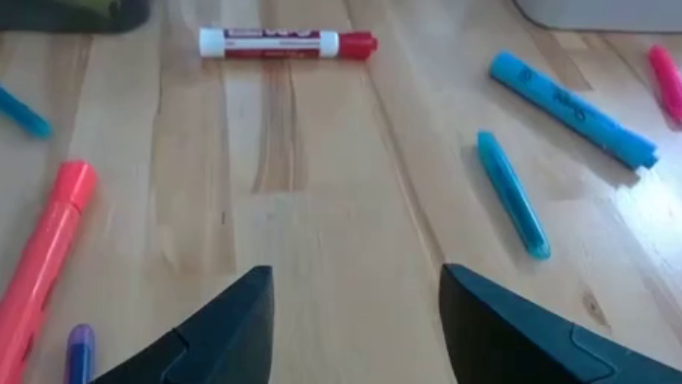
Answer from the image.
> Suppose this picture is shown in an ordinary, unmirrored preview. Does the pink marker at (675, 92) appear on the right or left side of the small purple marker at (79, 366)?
Right.
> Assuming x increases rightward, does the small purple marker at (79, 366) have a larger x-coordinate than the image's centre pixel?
No.
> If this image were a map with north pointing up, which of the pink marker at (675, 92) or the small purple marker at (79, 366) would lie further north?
The pink marker.
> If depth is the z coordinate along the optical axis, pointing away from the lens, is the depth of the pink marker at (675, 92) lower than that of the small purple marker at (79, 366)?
No.
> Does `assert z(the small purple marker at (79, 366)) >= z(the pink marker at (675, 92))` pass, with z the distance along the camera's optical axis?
No.
